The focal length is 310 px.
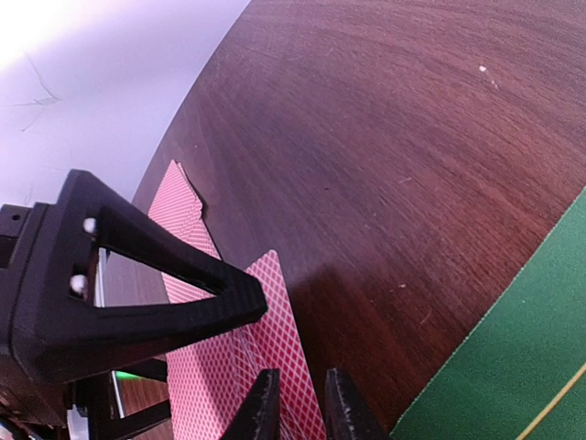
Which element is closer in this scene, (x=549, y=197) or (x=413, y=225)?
(x=549, y=197)

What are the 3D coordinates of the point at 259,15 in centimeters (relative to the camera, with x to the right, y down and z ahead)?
(-3.5, -18.8, 24.6)

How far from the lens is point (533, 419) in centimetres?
5.9

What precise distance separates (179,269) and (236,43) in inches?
9.58

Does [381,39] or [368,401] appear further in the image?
[381,39]

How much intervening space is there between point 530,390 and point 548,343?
0.049 ft

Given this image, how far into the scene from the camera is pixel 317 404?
0.107m

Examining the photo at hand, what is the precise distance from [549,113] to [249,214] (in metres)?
0.154

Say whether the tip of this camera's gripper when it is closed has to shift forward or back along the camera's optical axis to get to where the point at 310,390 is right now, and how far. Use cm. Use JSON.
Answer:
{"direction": "forward", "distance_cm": 2.0}

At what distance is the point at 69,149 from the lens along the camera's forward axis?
12.88 inches

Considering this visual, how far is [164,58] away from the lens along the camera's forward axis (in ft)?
1.016

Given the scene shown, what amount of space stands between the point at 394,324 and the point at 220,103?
0.217 m

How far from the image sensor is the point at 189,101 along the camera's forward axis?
29.8 centimetres

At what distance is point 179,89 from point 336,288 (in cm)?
32.9

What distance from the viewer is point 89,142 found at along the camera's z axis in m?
0.336

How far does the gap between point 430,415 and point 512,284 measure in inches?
1.95

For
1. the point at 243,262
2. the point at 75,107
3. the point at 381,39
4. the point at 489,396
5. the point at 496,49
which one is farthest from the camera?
the point at 75,107

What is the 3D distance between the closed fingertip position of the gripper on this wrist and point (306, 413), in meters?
0.026

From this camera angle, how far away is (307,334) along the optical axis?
12.8cm

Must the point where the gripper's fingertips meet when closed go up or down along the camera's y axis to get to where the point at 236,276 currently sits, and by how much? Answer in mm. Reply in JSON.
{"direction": "up", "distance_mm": 34}

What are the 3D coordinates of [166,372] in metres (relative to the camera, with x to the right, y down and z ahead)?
(-0.077, 0.090, 0.156)

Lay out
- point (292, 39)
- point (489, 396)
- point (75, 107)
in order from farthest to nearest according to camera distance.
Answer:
point (75, 107) → point (292, 39) → point (489, 396)

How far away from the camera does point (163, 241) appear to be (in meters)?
0.097

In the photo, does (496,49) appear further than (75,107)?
No

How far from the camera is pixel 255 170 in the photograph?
7.15 inches

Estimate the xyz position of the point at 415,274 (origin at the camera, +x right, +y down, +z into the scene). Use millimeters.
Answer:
(41, 20, 102)

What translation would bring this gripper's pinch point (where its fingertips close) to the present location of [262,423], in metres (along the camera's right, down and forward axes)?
(-0.010, -0.005, -0.028)
